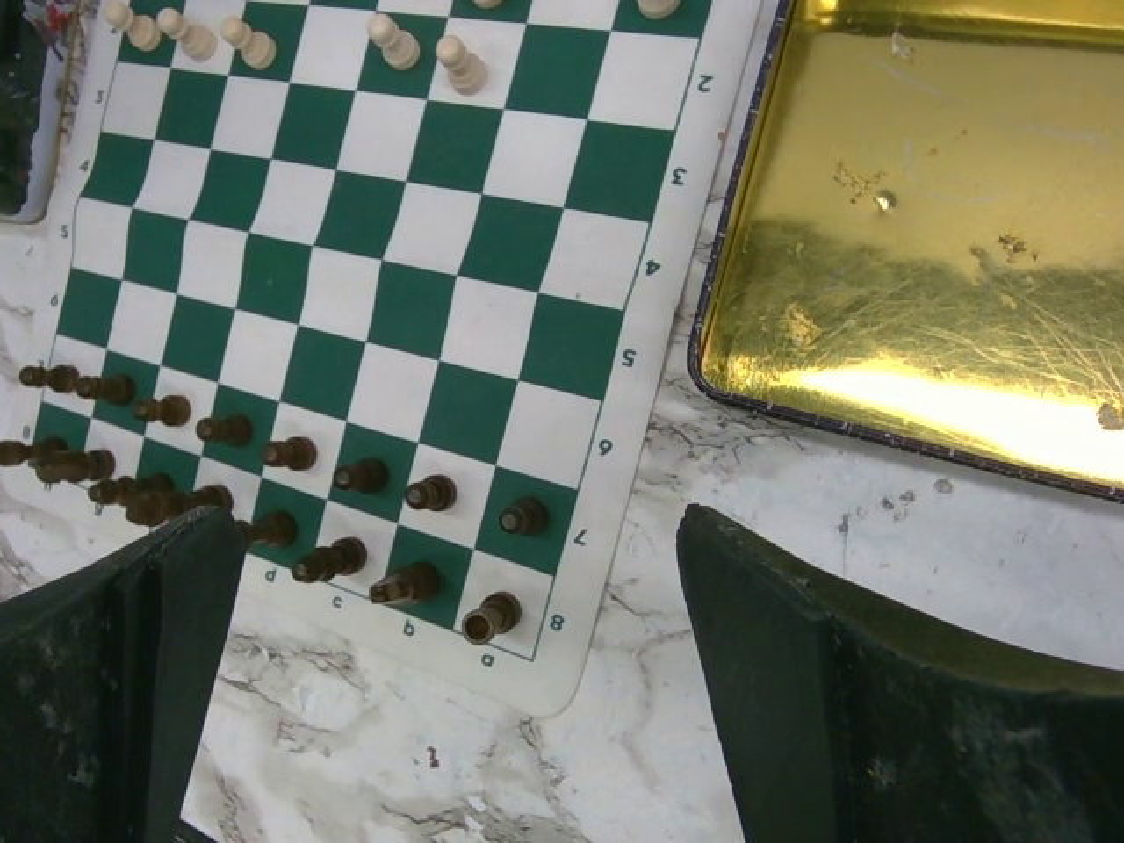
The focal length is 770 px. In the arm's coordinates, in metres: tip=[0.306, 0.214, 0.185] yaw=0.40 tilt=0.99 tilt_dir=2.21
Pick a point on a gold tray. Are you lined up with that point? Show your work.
Gold tray: pixel (961, 302)
Spot straight below the gripper: (612, 502)
Gap right in the picture ≈ 0.125 m
Gap up in the picture ≈ 0.069 m
Picture right, in the arm's axes = (cos(yaw), sin(yaw)) = (cos(0.40), sin(0.40)) = (0.921, 0.389)
Picture up, in the arm's axes = (-sin(yaw), cos(yaw)) = (-0.389, 0.921)
Move = gap right × picture right + gap up × picture up = 0.125 × (0.921, 0.389) + 0.069 × (-0.389, 0.921) = (0.088, 0.112) m
New position = tip + move = (0.306, 0.214) + (0.088, 0.112) = (0.394, 0.326) m
Distance to move = √(0.088² + 0.112²) = 0.142 m
Lined up (within 0.02 m)? 0.142 ≥ 0.02, so no
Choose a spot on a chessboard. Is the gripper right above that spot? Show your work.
Chessboard: pixel (371, 259)
Spot straight below the gripper: (612, 502)
Gap right in the picture ≈ -0.106 m
Gap up in the picture ≈ 0.109 m
Picture right, in the arm's axes = (cos(yaw), sin(yaw)) = (cos(0.40), sin(0.40)) = (0.921, 0.389)
Picture up, in the arm's axes = (-sin(yaw), cos(yaw)) = (-0.389, 0.921)
Move = gap right × picture right + gap up × picture up = -0.106 × (0.921, 0.389) + 0.109 × (-0.389, 0.921) = (-0.140, 0.059) m
New position = tip + move = (0.306, 0.214) + (-0.140, 0.059) = (0.166, 0.273) m
Distance to move = √((-0.140)² + 0.059²) = 0.152 m
Lined up (within 0.02 m)? 0.152 ≥ 0.02, so no
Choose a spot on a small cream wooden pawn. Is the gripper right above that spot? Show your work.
Small cream wooden pawn: pixel (397, 44)
Spot straight below the gripper: (612, 502)
Gap right in the picture ≈ -0.085 m
Gap up in the picture ≈ 0.198 m
Picture right, in the arm's axes = (cos(yaw), sin(yaw)) = (cos(0.40), sin(0.40)) = (0.921, 0.389)
Picture up, in the arm's axes = (-sin(yaw), cos(yaw)) = (-0.389, 0.921)
Move = gap right × picture right + gap up × picture up = -0.085 × (0.921, 0.389) + 0.198 × (-0.389, 0.921) = (-0.155, 0.149) m
New position = tip + move = (0.306, 0.214) + (-0.155, 0.149) = (0.151, 0.363) m
Distance to move = √((-0.155)² + 0.149²) = 0.215 m
Lined up (within 0.02 m)? 0.215 ≥ 0.02, so no
